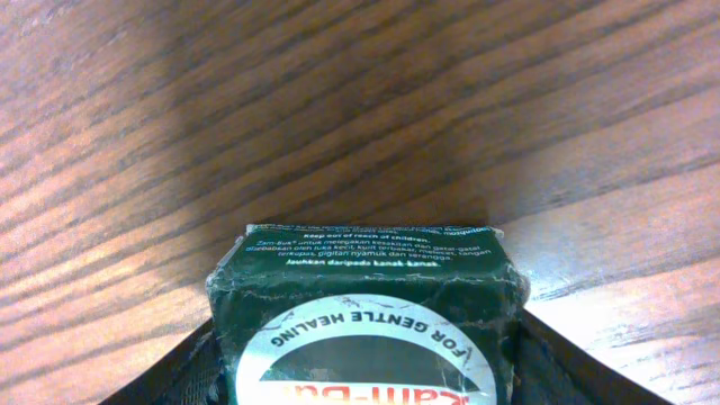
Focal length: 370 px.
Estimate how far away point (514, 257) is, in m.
0.091
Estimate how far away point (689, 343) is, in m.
0.095
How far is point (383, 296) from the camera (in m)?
0.066
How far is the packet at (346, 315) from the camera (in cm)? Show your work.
Actual size ≈ 5.9 cm
Edge pixels: (213, 315), (519, 315)
Apparent size = 519 − 213 = 306 px
Distance = focal length × actual size / apparent size = 370 × 5.9 / 306 = 7.1 cm
